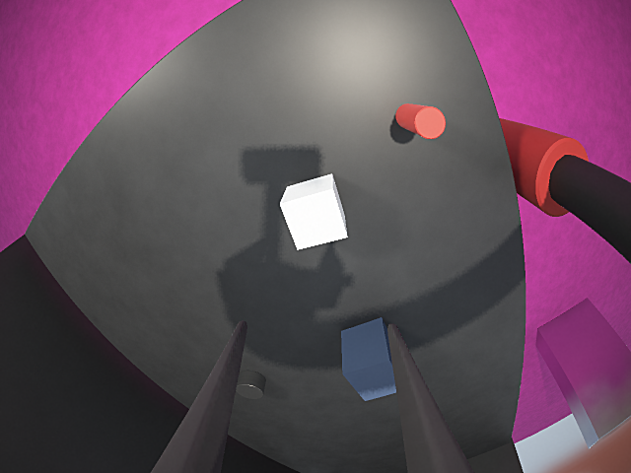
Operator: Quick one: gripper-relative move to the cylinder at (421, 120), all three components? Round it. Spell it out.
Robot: Three inches to the right; three inches up; four inches forward.
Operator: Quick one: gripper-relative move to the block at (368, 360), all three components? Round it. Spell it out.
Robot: Two inches to the right; seven inches down; four inches forward.
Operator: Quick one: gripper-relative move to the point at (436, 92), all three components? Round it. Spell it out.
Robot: Four inches to the right; four inches up; seven inches forward.
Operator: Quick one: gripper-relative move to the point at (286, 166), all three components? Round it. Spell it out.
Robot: One inch to the left; one inch up; seven inches forward.
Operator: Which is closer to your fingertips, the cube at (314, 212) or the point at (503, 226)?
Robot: The cube at (314, 212).
